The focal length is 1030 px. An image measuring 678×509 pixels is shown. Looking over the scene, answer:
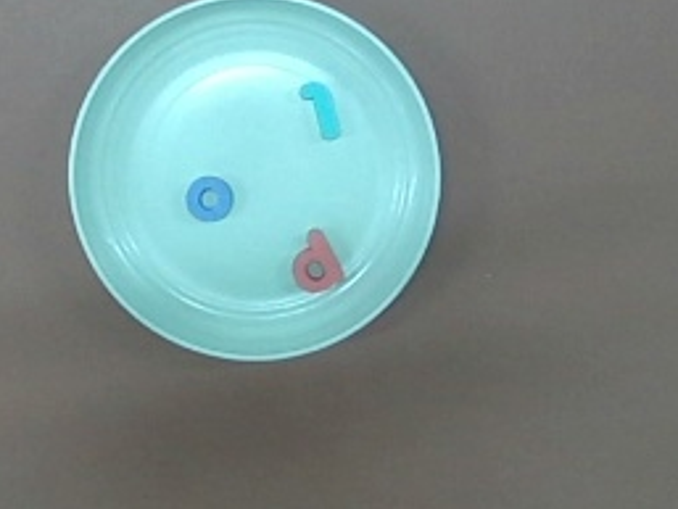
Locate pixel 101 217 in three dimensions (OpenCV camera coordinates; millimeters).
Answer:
(-130, -20, 547)

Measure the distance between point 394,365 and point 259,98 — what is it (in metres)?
0.17

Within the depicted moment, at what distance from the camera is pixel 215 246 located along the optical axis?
566 millimetres

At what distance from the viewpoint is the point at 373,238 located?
568 millimetres

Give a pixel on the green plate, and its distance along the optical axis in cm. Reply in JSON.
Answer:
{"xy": [172, 117], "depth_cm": 55.2}

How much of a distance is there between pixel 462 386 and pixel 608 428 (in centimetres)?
8.7

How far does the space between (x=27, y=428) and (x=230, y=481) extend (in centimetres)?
12.2

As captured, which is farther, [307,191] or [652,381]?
[652,381]

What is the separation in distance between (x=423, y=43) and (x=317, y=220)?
11.2 centimetres

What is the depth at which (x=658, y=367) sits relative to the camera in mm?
603

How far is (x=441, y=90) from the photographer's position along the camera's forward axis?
56.4cm

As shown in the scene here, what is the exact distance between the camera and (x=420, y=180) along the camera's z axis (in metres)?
0.55

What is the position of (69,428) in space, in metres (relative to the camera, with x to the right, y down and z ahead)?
(-0.156, 0.101, 0.586)

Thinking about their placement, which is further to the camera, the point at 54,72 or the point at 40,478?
the point at 40,478

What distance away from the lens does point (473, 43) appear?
56.0cm

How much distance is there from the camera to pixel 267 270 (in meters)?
0.57

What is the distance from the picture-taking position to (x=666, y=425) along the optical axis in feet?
2.00
